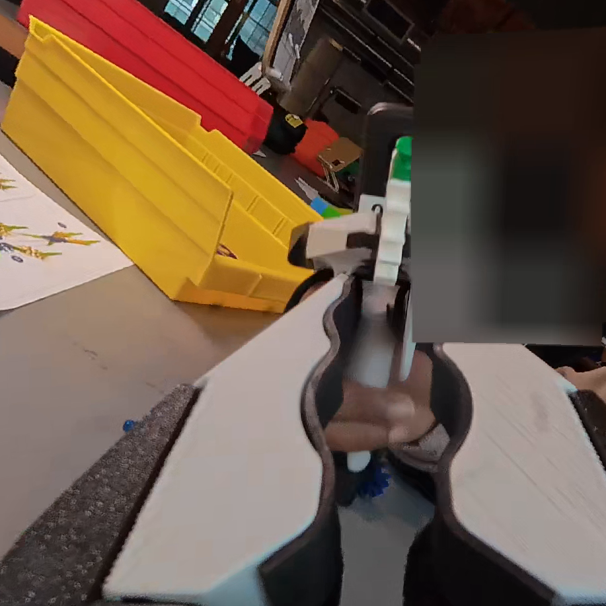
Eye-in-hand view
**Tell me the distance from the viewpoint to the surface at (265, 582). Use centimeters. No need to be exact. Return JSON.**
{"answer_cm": 6}

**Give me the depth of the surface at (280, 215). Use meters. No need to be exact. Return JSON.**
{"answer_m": 0.63}

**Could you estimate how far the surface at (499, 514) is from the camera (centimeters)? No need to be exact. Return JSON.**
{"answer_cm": 7}

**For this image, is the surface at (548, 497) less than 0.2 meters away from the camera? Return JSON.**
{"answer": true}

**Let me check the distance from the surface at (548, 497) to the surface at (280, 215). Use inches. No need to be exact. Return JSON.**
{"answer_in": 23}

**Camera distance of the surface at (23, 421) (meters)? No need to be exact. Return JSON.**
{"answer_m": 0.25}

